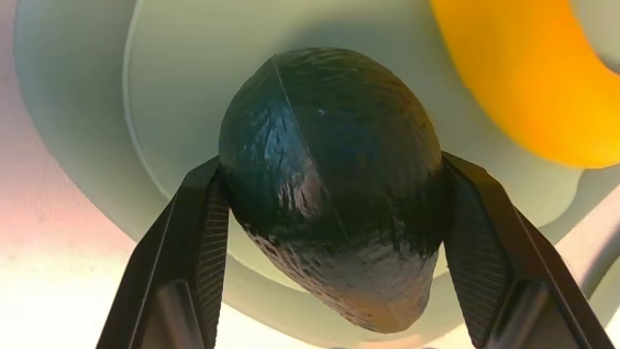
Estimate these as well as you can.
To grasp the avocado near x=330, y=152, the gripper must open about 7 cm.
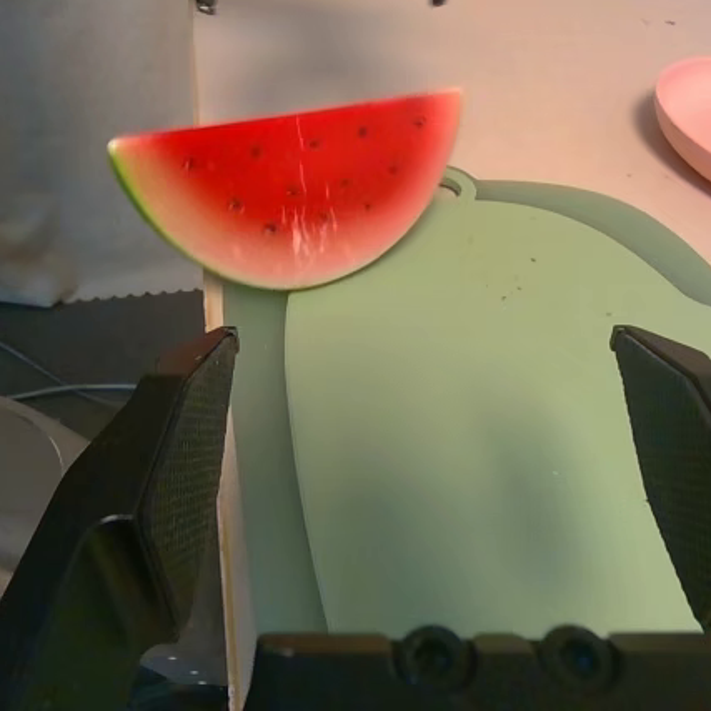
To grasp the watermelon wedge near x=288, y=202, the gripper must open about 7 cm.
